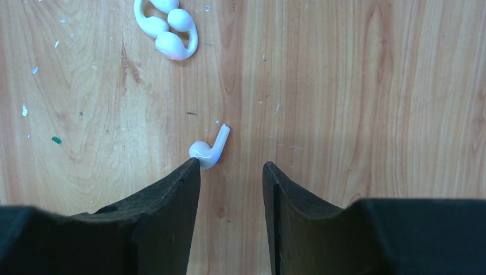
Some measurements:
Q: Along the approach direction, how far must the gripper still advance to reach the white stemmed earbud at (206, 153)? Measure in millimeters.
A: 9
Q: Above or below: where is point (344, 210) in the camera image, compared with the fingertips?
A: below
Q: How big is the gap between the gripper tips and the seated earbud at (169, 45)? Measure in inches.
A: 3.0
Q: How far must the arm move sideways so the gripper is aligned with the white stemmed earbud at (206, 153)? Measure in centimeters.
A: 1.5 to the left
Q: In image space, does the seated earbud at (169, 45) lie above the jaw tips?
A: yes
